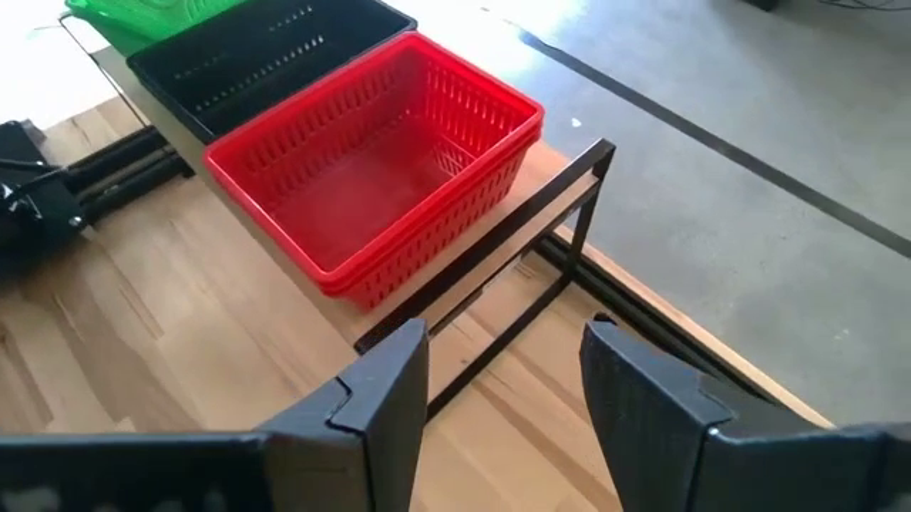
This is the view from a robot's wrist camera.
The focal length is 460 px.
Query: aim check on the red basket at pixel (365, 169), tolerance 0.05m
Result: no
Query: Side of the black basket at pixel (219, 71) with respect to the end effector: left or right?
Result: left
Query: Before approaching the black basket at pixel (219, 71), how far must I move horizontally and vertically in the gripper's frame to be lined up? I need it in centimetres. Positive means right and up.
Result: [-19.2, 6.4]
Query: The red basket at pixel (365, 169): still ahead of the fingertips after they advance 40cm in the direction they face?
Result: no
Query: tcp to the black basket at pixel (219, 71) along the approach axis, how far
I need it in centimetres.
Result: 26.9
